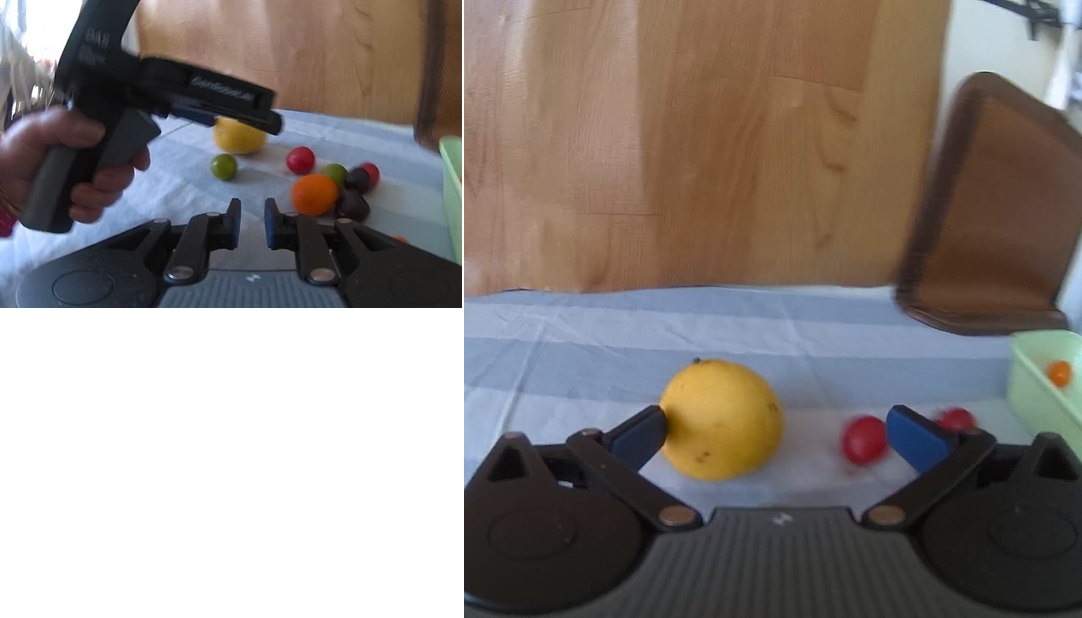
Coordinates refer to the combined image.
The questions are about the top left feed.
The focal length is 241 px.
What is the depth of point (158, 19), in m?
0.58
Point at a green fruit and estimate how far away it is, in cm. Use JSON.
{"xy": [223, 167], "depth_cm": 23.8}
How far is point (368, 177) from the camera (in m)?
0.19
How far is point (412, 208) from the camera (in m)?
0.18
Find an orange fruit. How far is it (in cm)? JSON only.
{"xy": [315, 194], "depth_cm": 17.9}
